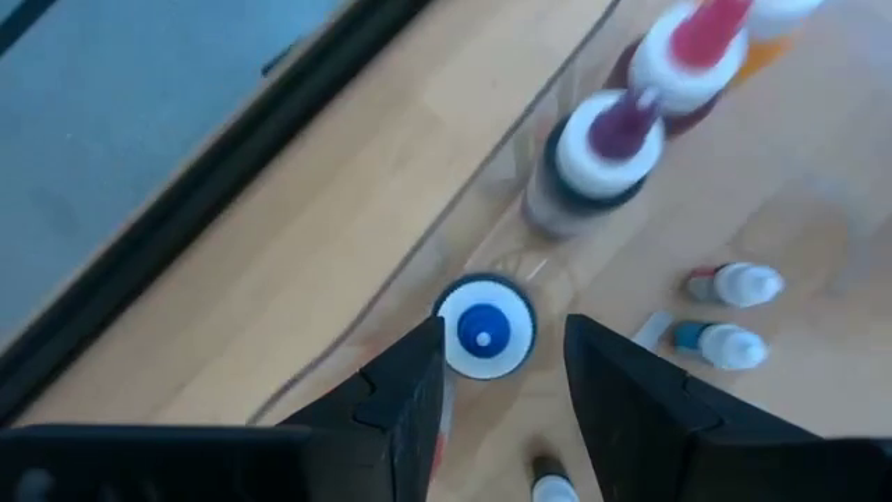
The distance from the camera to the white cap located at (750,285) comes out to 187 millimetres.
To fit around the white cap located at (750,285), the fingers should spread 18 millimetres.
